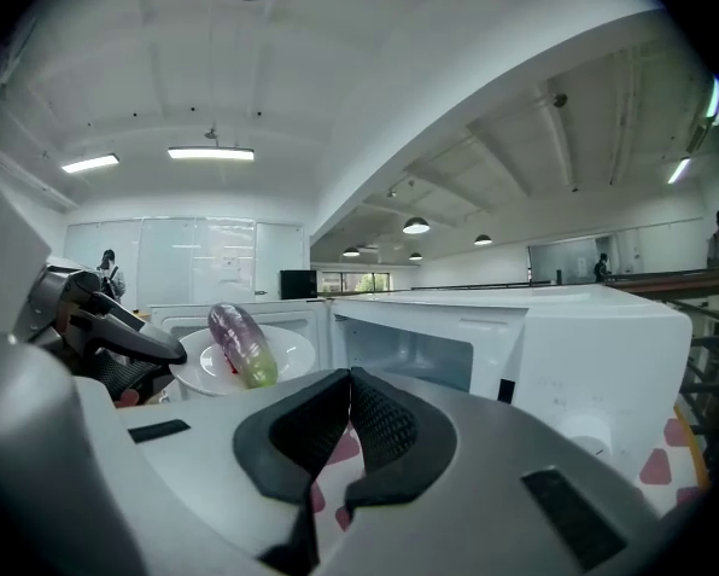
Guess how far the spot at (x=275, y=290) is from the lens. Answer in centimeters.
331.1 centimeters
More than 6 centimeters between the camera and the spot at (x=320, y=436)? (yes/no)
yes
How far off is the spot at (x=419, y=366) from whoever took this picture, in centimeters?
46.9 centimeters
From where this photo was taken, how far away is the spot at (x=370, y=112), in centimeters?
160.3 centimeters
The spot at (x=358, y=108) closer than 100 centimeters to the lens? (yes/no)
no
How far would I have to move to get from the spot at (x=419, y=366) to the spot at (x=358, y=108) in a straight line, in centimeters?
287.0 centimeters
